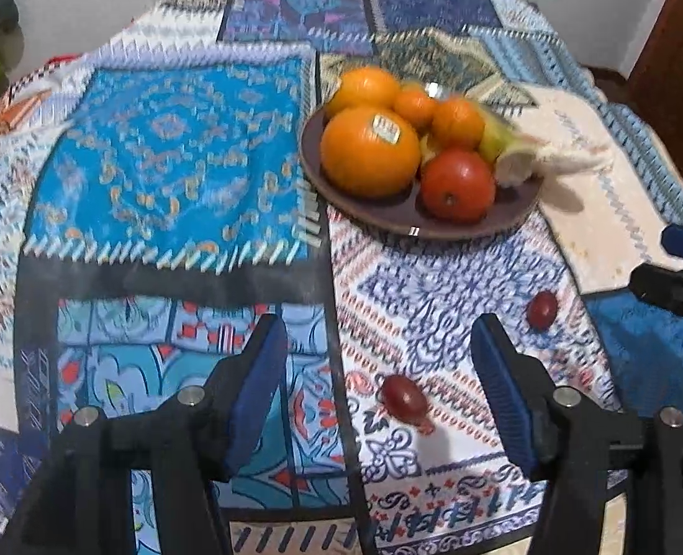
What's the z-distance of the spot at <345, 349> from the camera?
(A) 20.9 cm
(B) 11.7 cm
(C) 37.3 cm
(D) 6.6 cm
A
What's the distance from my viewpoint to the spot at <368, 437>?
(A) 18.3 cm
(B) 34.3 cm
A
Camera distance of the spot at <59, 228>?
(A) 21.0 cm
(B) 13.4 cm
A
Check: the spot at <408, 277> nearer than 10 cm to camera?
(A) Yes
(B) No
B
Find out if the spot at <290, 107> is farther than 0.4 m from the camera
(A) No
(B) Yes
A
